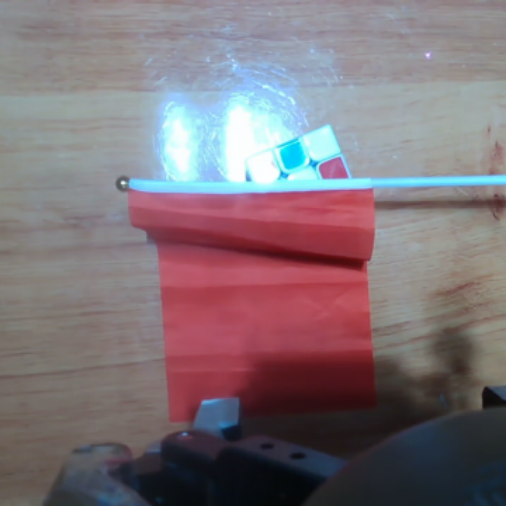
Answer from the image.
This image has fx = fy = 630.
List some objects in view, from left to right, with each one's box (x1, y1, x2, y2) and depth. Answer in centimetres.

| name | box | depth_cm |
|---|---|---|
| red flag | [129, 190, 375, 422] | 42.3 |
| rubik's cube | [246, 125, 351, 183] | 36.8 |

